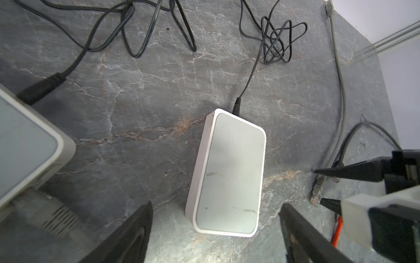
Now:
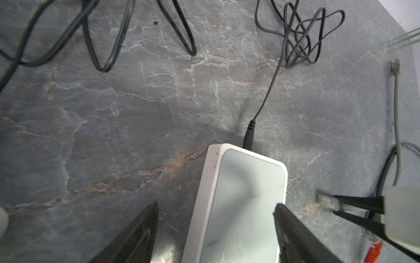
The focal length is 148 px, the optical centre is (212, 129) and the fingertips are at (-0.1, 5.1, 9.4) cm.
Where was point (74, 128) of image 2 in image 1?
[115, 94]
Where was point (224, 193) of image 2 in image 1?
[218, 142]
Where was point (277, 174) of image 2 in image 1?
[257, 135]
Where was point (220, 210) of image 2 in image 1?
[216, 154]
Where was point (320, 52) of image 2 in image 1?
[291, 53]
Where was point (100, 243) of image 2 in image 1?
[132, 172]
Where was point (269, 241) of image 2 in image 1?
[253, 182]
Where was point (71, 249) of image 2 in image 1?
[114, 173]
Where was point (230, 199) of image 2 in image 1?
[223, 148]
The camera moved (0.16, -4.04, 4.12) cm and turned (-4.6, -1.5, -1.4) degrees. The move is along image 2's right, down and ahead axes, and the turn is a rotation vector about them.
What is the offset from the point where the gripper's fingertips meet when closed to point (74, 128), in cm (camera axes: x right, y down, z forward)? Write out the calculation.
Same point in image 1: (115, 94)
Lens distortion: small
With the camera's turn undone = (115, 94) rotated by (4.6, 1.5, 1.4) degrees = (119, 80)
Shift in y = 80 - 128 = -48 px
Pixels from centre = 80 - 129 = -49 px
Depth = (focal length * move down - pixels from centre * move ahead) / shift = (148 * (-4.04) - (-49) * 4.12) / (-48) = (-597.92 - (-201.88)) / (-48) = -396.04 / (-48) = 8.3 cm
Right of the camera = (x - centre x) * depth / focal length = (74 - 212) * 8.3 / 148 = -7.7 cm
Down from the camera = (y - centre y) * depth / focal length = (128 - 129) * 8.3 / 148 = -0.1 cm
Offset = (right, down, depth) - fingertips = (-7.7, -0.1, 8.3) - (-0.1, 5.1, 9.4) = (-7.6, -5.2, -1.1) cm
Between the fingers? no
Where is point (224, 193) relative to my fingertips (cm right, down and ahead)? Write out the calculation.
Same point in image 1: (218, 142)
Lens distortion: small
With the camera's turn undone = (218, 142) rotated by (4.6, 1.5, 1.4) degrees = (222, 130)
Shift in y = 130 - 193 = -63 px
Pixels from centre = 130 - 129 = 1 px
Depth = (focal length * move down - pixels from centre * move ahead) / shift = (148 * (-4.04) - 1 * 4.12) / (-63) = (-597.92 - 4.12) / (-63) = -602.04 / (-63) = 9.6 cm
Right of the camera ≈ 0.8 cm
Down from the camera ≈ 3.8 cm
Offset = (right, down, depth) - fingertips = (0.8, 3.8, 9.6) - (-0.1, 5.1, 9.4) = (0.9, -1.3, 0.2) cm
Between the fingers? maybe
